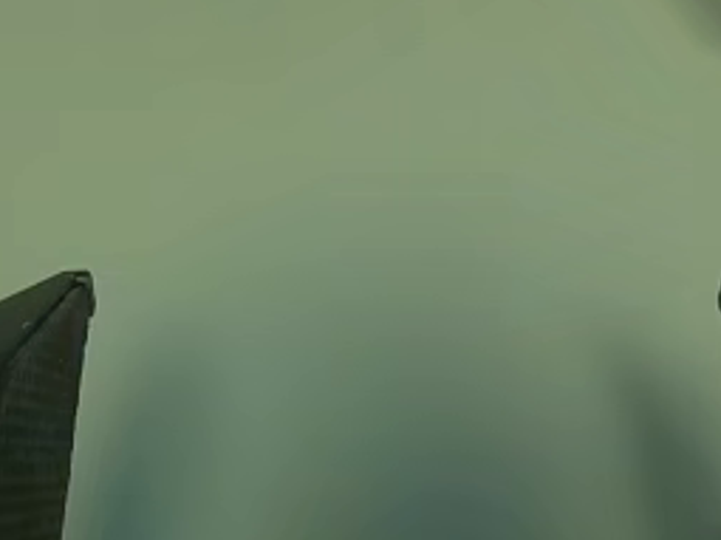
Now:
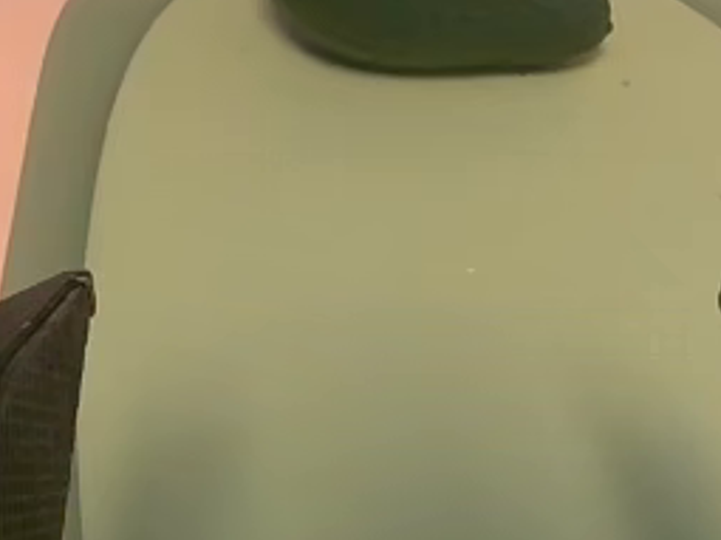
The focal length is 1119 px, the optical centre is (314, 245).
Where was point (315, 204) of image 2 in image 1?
[89, 10]
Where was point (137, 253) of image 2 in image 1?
out of view
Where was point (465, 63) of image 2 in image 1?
out of view
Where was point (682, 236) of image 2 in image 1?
out of view
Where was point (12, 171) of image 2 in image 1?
out of view
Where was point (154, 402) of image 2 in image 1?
out of view
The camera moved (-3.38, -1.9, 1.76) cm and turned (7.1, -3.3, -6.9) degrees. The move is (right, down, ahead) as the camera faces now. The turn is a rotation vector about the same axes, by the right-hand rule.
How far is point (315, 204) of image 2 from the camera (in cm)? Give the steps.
Match in image 1: (89, 10)
Lens distortion: small
With the camera's turn undone = (89, 10) rotated by (-7.1, 3.3, 6.9) degrees = (180, 132)
Shift in x = 180 - 315 = -135 px
Pixels from centre = 180 - 314 = -134 px
Depth = (focal length * move right - pixels from centre * move ahead) / shift = (1119 * (-3.38) - (-134) * 1.76) / (-135) = (-3782.22 - (-235.84)) / (-135) = -3546.38 / (-135) = 26.3 cm
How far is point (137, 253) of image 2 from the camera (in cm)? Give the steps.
Match in image 1: out of view, so can't triangulate
Depth ≈ 24.7 cm
